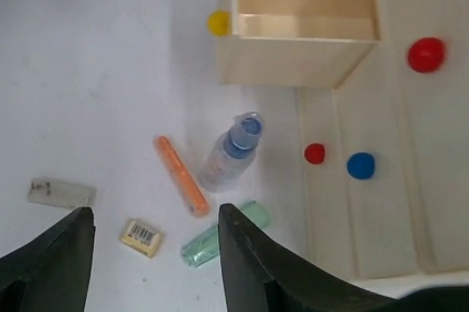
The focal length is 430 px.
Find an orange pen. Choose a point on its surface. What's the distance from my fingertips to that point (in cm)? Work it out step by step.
Where the fingertips would meet: at (156, 216), depth ≈ 14.9 cm
Orange pen: at (189, 190), depth ≈ 38.4 cm
Forward = object depth - fingertip depth = 38.4 - 14.9 = 23.5 cm
Right of the fingertips ≈ 2.1 cm
Down from the fingertips ≈ 0.8 cm
Total distance = √(forward² + right² + down²) = √(23.5² + 2.1² + 0.8²) = 23.6 cm
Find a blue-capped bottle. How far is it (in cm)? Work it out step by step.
Position in the image: (232, 154)
Edges: (218, 141), (249, 165)
Apparent size = √((249 - 218)² + (165 - 141)²) = 39 px
Physical size ≈ 3.0 cm
Depth = focal length × physical size / apparent size = 430 × 3.0 / 39 = 33.1 cm
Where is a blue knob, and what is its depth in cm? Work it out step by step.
Position in the image: (361, 163)
Edges: (347, 166), (374, 166)
Apparent size = 374 - 347 = 27 px
Physical size ≈ 1.7 cm
Depth = focal length × physical size / apparent size = 430 × 1.7 / 27 = 27.1 cm
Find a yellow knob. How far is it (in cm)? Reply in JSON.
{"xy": [218, 21], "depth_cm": 32.1}
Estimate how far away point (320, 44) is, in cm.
29.0
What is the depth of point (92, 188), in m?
0.398
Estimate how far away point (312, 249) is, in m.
0.386
